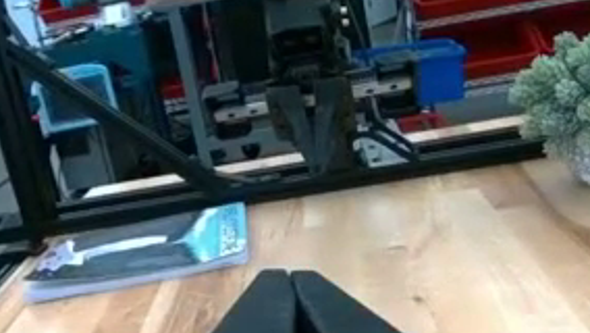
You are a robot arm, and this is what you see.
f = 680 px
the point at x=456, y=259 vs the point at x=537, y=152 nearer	the point at x=456, y=259
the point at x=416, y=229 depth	0.683 metres
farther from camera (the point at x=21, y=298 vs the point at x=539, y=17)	the point at x=539, y=17
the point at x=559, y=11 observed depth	3.386 metres
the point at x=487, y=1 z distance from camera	3.334 metres
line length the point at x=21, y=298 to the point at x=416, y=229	0.406 metres
